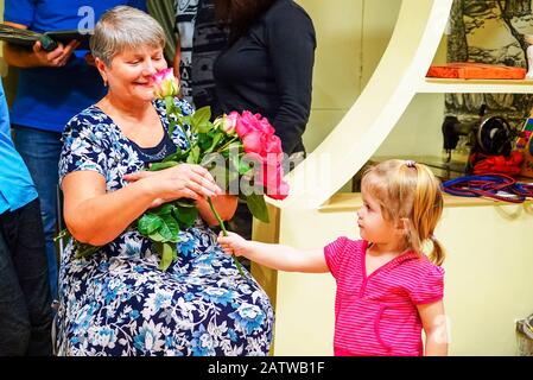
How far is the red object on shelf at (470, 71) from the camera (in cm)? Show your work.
Opposite edges: (427, 72), (526, 72)
Physical span ≈ 28.9 cm
Span in pixels = 526 - 427 = 99 px
Focal length ≈ 710 px
Depth = focal length * physical span / span in pixels = 710 * 28.9 / 99 = 207.3 cm
